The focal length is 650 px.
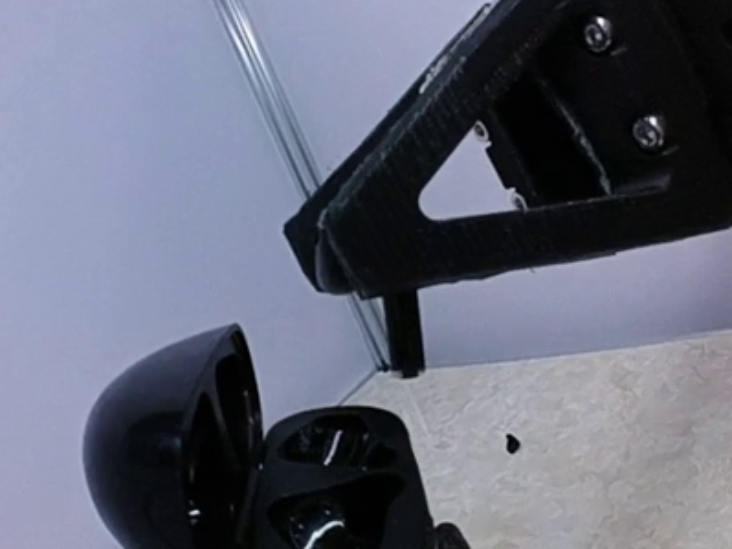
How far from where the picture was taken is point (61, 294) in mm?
685

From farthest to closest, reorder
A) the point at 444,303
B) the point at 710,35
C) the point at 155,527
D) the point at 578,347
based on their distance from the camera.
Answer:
1. the point at 444,303
2. the point at 578,347
3. the point at 710,35
4. the point at 155,527

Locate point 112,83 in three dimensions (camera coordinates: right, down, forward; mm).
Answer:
(-327, -244, 769)

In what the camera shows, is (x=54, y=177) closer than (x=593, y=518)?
No

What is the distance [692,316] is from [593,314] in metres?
0.133

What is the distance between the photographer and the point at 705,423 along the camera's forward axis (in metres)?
0.511

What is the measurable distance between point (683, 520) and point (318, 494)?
442 millimetres

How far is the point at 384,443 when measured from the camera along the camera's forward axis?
0.296 ft

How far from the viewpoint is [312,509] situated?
0.268 feet

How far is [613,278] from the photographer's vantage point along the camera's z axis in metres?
0.770

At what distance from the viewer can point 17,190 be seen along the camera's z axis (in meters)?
0.660

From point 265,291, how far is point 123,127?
0.298m

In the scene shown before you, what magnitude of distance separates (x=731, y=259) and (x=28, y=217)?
80.4 centimetres

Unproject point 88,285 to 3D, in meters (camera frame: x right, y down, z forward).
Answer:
(-0.323, 0.016, 0.711)

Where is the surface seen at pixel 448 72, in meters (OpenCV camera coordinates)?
(0.015, -0.036, 0.112)

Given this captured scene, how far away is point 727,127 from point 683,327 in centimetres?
70.8

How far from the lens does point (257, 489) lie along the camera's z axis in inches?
3.17

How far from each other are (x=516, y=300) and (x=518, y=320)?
31 mm

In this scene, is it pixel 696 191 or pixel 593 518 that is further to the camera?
pixel 593 518

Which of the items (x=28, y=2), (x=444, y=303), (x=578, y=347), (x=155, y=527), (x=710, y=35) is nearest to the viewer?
(x=155, y=527)

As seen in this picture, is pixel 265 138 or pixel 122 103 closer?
pixel 122 103

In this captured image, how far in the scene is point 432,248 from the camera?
11.0cm

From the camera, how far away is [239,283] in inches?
34.27
